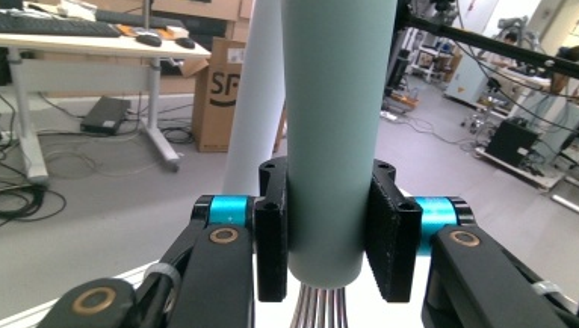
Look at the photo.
Input: Nearer to camera: the point at [544, 209], or the point at [508, 179]?
Output: point at [544, 209]
Input: Nearer to camera: the point at [219, 65], or the point at [507, 91]?
Output: point at [219, 65]
Input: Nearer to camera: the point at [142, 85], or the point at [271, 77]?
Output: point at [271, 77]
Input: From the viewpoint of this shot, is the point at [563, 112] under 6 feet away? True or false?
Output: false
Input: What's the as-the-crow-flies distance from the point at [563, 112] to the point at [219, 65]? I need it in feet. Leave out the unit.
Output: 10
Input: how far is the point at [508, 179] from the point at [142, 85] in real life
I need it in feet. Leave out the unit.
Output: 10
